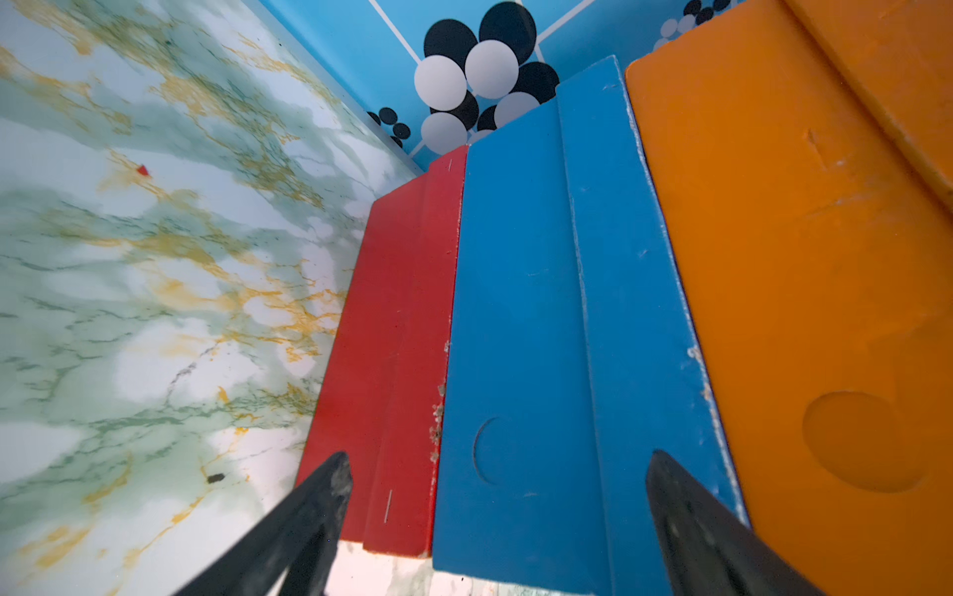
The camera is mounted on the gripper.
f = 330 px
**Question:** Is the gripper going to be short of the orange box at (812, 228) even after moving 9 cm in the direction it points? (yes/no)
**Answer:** no

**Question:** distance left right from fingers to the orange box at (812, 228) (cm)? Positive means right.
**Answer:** +11.2

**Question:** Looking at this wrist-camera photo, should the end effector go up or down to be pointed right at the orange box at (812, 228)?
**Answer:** up

